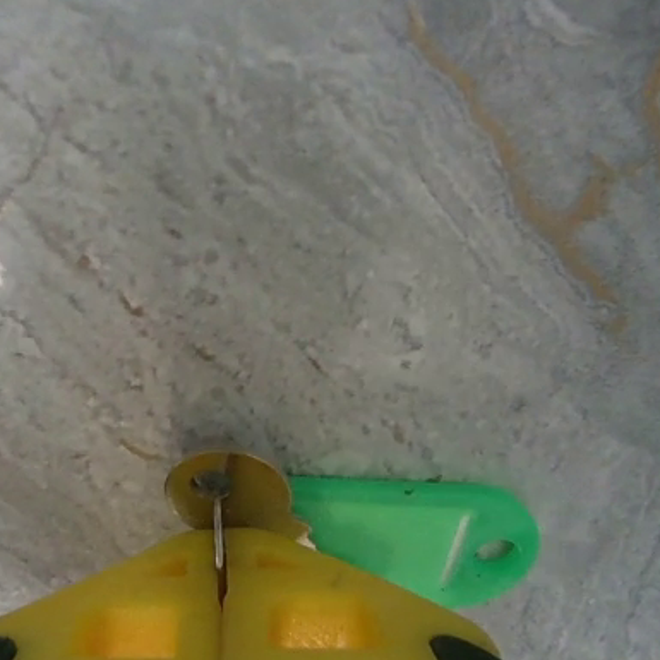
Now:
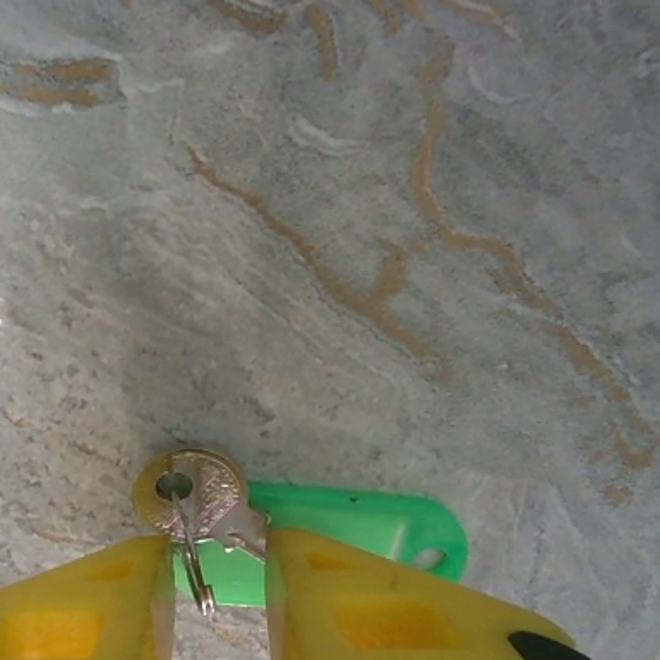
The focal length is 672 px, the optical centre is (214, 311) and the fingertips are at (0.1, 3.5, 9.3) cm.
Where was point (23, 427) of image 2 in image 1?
[138, 317]
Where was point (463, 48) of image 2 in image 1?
out of view
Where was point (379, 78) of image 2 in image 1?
out of view
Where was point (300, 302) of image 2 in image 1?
[484, 215]
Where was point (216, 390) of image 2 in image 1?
[367, 305]
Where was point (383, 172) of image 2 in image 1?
[616, 74]
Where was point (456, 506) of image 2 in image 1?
[588, 478]
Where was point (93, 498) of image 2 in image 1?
[198, 413]
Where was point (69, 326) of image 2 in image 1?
[220, 203]
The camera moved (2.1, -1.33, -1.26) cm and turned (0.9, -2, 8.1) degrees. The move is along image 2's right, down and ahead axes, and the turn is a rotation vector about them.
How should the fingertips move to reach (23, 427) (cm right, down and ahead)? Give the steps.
In image 1: (138, 317)
Lens distortion: small
Corrected for the turn = (138, 317) rotated by (-0.9, 2, -8.1) degrees = (164, 336)
Disparity in x = 164 − 23 = 141 px
Pixels from centre = 164 − 214 = -50 px
Depth = (focal length × move right − pixels from centre × move ahead) ÷ disparity = (672 × 2.1 − (-50) × (-1.26)) ÷ 141 = (1411.2 − 63) ÷ 141 = 1348.2 ÷ 141 = 9.6 cm
Right of the camera = (x − centre x) × depth ÷ focal length = (23 − 214) × 9.6 ÷ 672 = -2.7 cm
Down from the camera = (y − centre y) × depth ÷ focal length = (427 − 311) × 9.6 ÷ 672 = 1.7 cm
From the fingertips = (right, down, depth) − fingertips = (-2.7, 1.7, 9.6) − (0.1, 3.5, 9.3) = (-2.8, -1.8, 0.3) cm
If I closed now, would that point be between the fingertips? maybe
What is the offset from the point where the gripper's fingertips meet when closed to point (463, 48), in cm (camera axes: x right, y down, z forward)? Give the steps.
In image 1: out of view, so can't triangulate
Depth ≈ 7.8 cm
Right of the camera = (x − centre x) × depth ÷ focal length = (463 − 214) × 7.8 ÷ 672 = 2.9 cm
Down from the camera = (y − centre y) × depth ÷ focal length = (48 − 311) × 7.8 ÷ 672 = -3.1 cm
From the fingertips = (right, down, depth) − fingertips = (2.9, -3.1, 7.8) − (0.1, 3.5, 9.3) = (2.8, -6.6, -1.5) cm
If I closed now, would that point be between the fingertips? no
